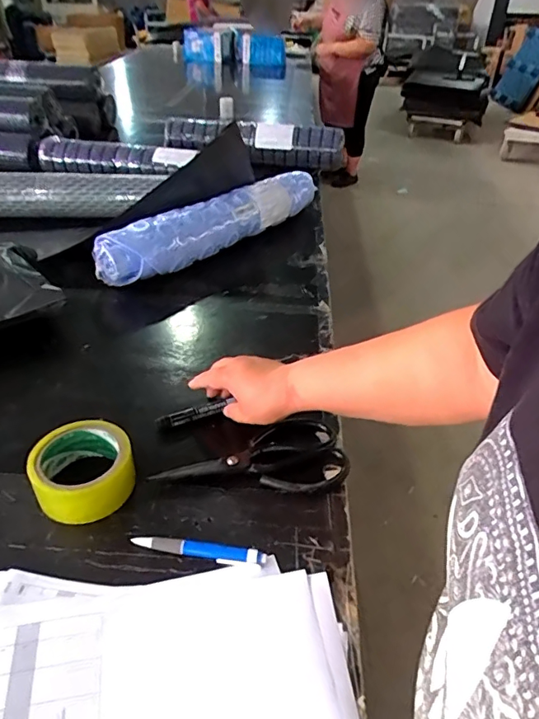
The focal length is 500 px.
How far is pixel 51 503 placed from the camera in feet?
1.553

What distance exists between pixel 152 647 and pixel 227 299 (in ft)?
1.759

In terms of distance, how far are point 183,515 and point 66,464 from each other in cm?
14.5

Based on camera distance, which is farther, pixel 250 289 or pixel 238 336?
pixel 250 289

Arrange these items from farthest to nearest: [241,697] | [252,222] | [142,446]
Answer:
[252,222] > [142,446] > [241,697]

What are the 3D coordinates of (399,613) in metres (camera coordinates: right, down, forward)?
(0.325, 0.634, 1.258)

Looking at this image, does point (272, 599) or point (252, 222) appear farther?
point (252, 222)

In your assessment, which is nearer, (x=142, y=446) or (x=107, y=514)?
(x=107, y=514)

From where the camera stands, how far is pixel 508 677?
0.185 m

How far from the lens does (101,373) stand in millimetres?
673

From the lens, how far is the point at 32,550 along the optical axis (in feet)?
1.531

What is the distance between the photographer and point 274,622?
0.427 metres

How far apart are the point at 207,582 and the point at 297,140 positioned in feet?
4.021

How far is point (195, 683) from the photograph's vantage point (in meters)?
0.390

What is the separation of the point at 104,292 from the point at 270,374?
411 mm

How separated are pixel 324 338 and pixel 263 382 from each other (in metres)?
0.239

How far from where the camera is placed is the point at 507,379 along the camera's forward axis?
28.9 cm

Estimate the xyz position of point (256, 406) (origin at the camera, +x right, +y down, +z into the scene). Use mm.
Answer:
(-14, 51, 537)

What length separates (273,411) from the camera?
53.6 cm

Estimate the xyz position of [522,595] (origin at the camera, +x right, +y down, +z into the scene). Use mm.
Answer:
(99, 92, 197)

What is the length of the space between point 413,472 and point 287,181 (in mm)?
928

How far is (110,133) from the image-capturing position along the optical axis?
186.5 cm

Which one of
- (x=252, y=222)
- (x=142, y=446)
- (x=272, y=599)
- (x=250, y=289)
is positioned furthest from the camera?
(x=252, y=222)
